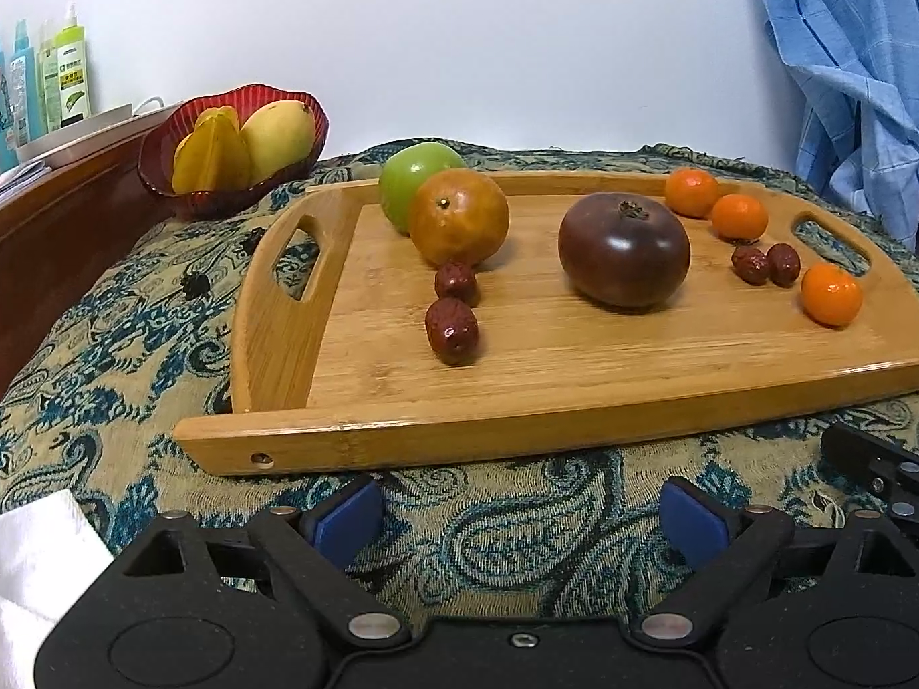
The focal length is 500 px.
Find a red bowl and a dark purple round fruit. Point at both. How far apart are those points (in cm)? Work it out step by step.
Red bowl: pixel (160, 143), depth ≈ 40.5 cm
Dark purple round fruit: pixel (624, 246), depth ≈ 21.8 cm
Gap across the image ≈ 48.6 cm
Depth gap = 40.5 - 21.8 = 18.7 cm
Straight-line distance = √(gap across the image² + depth gap²) = √(48.6² + 18.7²) = 52.1 cm
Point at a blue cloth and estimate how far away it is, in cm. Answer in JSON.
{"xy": [891, 49], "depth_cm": 47.1}
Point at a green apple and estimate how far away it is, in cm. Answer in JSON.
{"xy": [409, 167], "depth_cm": 27.6}
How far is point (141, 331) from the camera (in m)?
0.239
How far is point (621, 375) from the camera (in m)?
0.203
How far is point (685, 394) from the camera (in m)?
0.168
